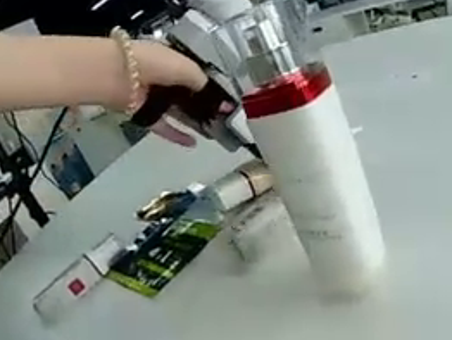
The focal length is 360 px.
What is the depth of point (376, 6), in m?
2.132
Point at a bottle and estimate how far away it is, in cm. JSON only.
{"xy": [304, 140], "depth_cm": 15.8}
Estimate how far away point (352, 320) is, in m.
0.192
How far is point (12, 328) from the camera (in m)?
0.339
